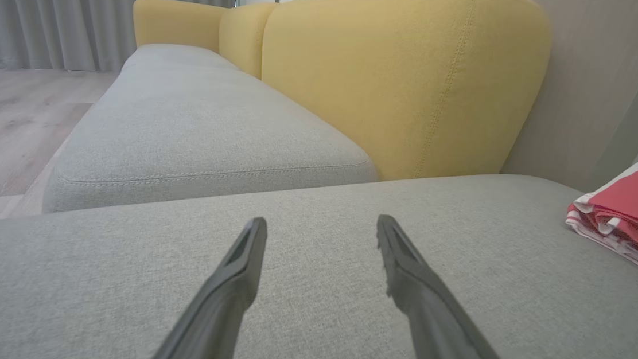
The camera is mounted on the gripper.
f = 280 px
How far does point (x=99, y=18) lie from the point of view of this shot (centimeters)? 269.1
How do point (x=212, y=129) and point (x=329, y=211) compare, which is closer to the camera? point (x=329, y=211)
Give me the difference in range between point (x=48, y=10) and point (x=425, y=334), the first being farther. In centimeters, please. 242.3
